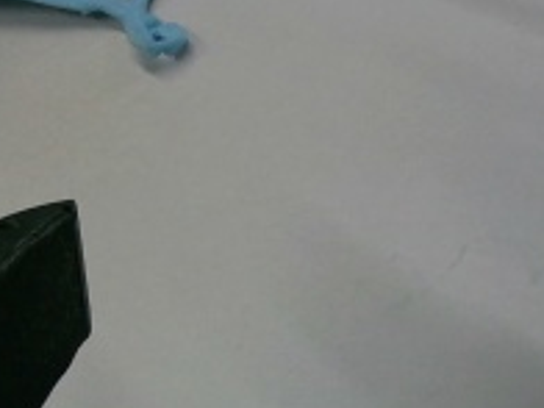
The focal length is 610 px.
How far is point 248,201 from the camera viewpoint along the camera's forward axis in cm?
18.3

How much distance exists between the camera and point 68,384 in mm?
164

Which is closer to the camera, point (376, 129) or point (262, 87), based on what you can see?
point (376, 129)

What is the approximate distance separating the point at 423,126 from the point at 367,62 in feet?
0.122

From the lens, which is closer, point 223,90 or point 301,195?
point 301,195

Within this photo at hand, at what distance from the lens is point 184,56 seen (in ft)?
0.768

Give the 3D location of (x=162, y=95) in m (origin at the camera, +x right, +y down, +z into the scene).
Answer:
(-0.040, -0.040, 0.224)

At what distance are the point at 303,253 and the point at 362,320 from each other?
0.026 m

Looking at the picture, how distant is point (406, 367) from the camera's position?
0.139m

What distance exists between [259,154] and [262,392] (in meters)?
0.076

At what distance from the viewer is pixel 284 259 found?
0.546 feet

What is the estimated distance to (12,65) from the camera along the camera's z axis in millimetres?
265

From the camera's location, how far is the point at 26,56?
266 mm

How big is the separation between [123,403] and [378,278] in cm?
7.1

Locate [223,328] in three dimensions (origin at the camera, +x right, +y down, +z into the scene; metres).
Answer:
(-0.012, 0.032, 0.160)

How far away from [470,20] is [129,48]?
0.441ft

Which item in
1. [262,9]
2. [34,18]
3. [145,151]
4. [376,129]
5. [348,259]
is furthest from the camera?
[34,18]

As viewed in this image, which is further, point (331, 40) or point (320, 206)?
point (331, 40)

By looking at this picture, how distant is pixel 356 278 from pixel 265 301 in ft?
0.082

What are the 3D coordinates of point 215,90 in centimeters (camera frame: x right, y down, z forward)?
(-2.0, -4.1, 21.8)

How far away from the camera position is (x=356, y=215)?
16.8 cm

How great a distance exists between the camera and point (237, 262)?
0.560 ft

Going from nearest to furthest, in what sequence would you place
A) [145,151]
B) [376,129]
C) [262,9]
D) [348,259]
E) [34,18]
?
[348,259] < [376,129] < [145,151] < [262,9] < [34,18]
